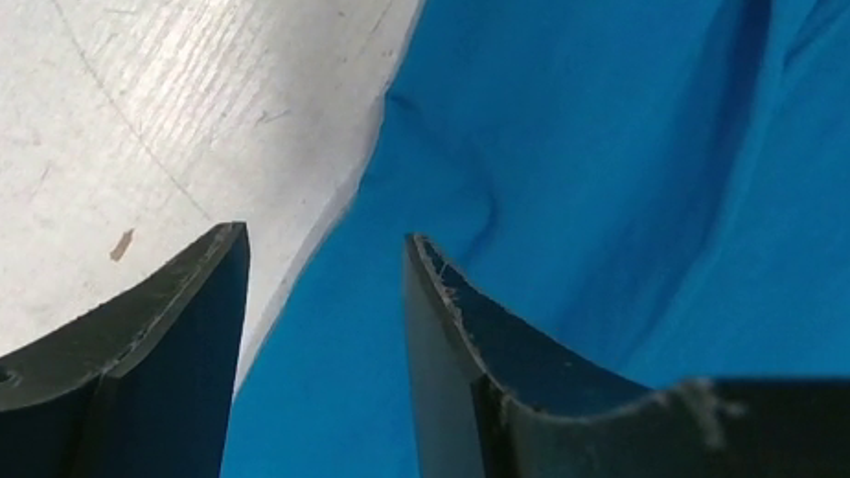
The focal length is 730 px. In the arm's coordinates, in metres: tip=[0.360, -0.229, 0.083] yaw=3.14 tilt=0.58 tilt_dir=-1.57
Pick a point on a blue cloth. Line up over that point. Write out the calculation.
Blue cloth: pixel (663, 122)
Where the gripper would land: (333, 151)
Offset right in the image ≈ 0.096 m
Offset up in the image ≈ 0.010 m
Image right, in the arm's axes = (cos(yaw), sin(yaw)) = (cos(3.14), sin(3.14)) = (-1.000, 0.002)
Image up, in the arm's axes = (-sin(yaw), cos(yaw)) = (-0.002, -1.000)
Move = offset right * image right + offset up * image up = 0.096 * (-1.000, 0.002) + 0.010 * (-0.002, -1.000) = (-0.096, -0.010) m
New position = tip + move = (0.360, -0.229) + (-0.096, -0.010) = (0.264, -0.239) m
Length of the move = sqrt((-0.096)^2 + (-0.010)^2) = 0.097 m
Lined up before moving (within 0.02 m)? 0.097 >= 0.02, so no
